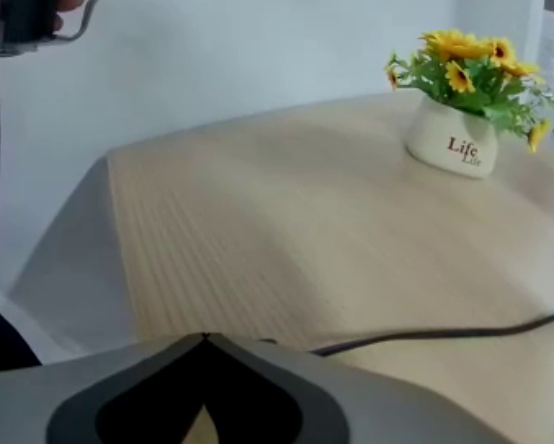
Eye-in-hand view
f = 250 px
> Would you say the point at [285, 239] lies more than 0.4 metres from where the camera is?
Nope
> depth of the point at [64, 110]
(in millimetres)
Approximately 249 millimetres
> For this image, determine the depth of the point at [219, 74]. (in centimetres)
Approximately 36.4 centimetres
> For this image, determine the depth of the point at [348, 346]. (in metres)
Approximately 0.133 metres
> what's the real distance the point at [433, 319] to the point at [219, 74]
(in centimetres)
Approximately 42.0 centimetres
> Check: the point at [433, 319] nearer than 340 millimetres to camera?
Yep
